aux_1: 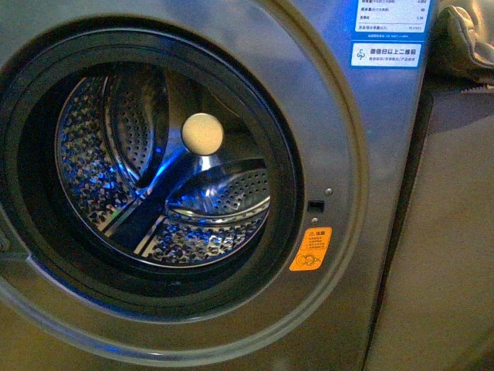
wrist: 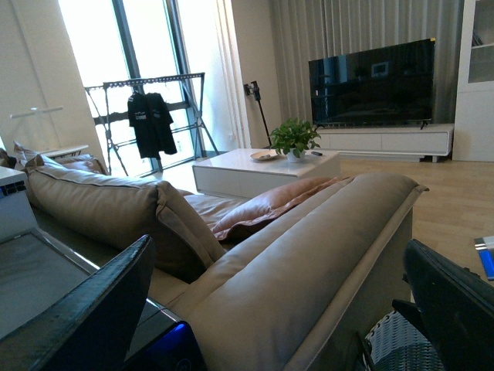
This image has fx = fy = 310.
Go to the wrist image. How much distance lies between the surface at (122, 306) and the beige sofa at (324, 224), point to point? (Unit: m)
My estimate is 0.703 meters.
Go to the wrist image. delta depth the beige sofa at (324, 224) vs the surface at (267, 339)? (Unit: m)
My estimate is 0.270 meters.
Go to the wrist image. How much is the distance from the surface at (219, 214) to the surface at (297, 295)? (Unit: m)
They're about 0.992 meters apart.
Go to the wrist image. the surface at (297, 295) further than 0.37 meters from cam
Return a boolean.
True
